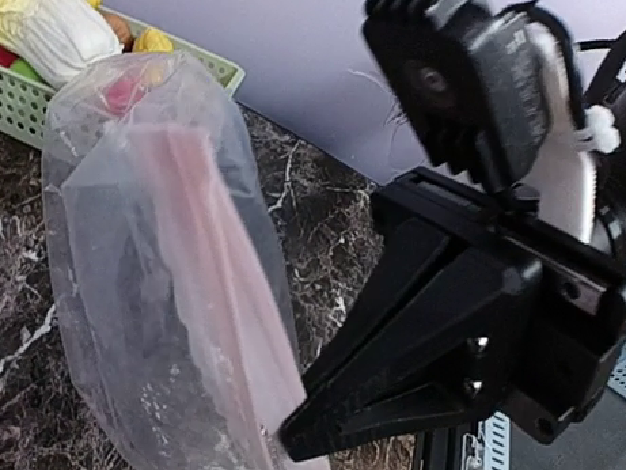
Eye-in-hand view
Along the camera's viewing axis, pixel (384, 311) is 13.2 cm out.
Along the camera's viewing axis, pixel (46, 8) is 32.9 cm out.
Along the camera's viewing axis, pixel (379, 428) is 13.6 cm out.
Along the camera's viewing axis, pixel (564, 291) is 12.5 cm out.
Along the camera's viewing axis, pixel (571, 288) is 12.5 cm out.
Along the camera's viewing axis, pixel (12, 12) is 32.8 cm out.
